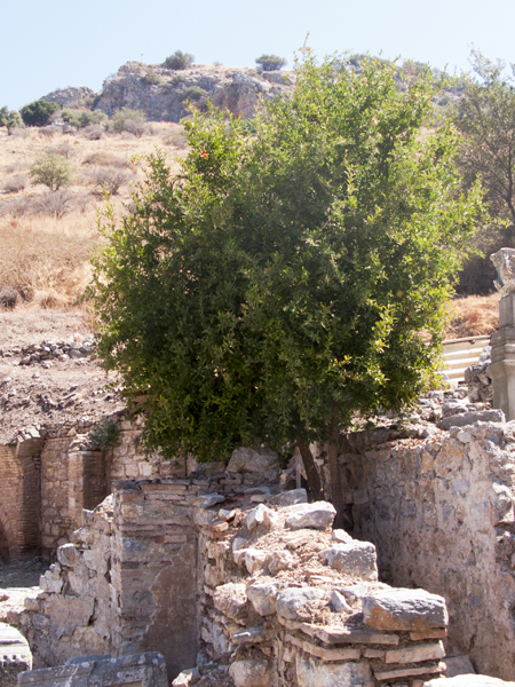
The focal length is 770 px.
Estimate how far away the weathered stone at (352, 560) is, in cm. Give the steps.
Opposite edges: (319, 553), (377, 569)
Real span ≈ 38.9 cm
Span in the image = √((377 − 319)² + (569 − 553)²) = 60 px
Distance = focal length × real span / span in the image = 770 × 38.9 / 60 = 499.2 cm
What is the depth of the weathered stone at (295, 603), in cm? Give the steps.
Opposite edges: (276, 599), (324, 597)
Real span ≈ 27.1 cm
Span in the image = √((324 − 276)² + (599 − 597)²) = 48 px
Distance = focal length × real span / span in the image = 770 × 27.1 / 48 = 434.7 cm
